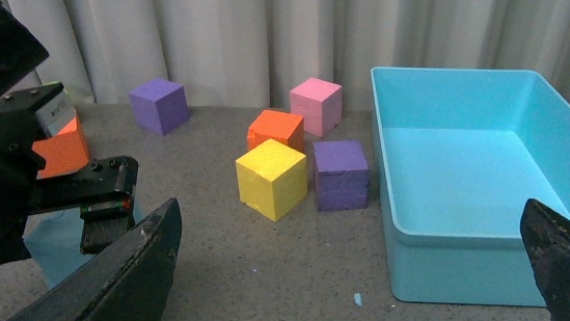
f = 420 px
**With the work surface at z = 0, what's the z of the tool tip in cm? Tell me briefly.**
The tips are 27.6 cm up.

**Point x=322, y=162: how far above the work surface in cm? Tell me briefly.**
It's 6.2 cm up.

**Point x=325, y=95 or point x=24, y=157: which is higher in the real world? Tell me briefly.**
Point x=24, y=157 is higher.

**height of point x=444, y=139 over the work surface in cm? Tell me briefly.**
It's 0.0 cm up.

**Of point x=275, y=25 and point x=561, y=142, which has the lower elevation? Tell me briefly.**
It's point x=561, y=142.

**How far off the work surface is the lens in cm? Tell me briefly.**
It's 34.6 cm up.

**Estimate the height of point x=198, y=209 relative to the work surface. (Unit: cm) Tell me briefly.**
Its height is 0.0 cm.

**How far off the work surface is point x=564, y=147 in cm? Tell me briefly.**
It's 6.0 cm up.

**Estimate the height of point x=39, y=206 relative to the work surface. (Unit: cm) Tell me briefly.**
It's 17.6 cm up.

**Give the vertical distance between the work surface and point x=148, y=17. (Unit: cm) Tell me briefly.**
It's 15.9 cm up.

